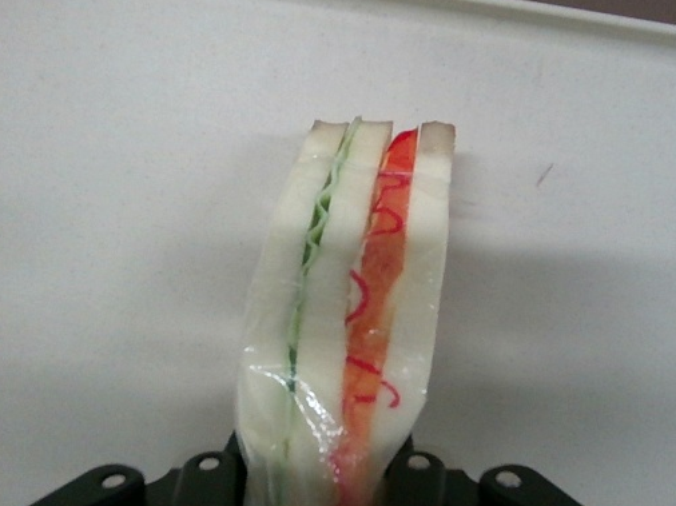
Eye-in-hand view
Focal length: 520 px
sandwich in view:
Y
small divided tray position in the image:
Can't see any small divided tray
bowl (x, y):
Not found
